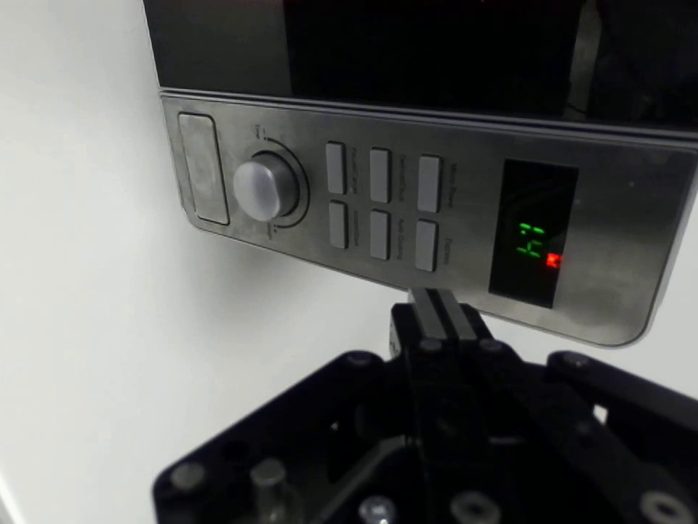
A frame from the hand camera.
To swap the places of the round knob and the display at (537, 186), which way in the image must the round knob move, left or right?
right
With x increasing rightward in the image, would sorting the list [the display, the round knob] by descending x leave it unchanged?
yes
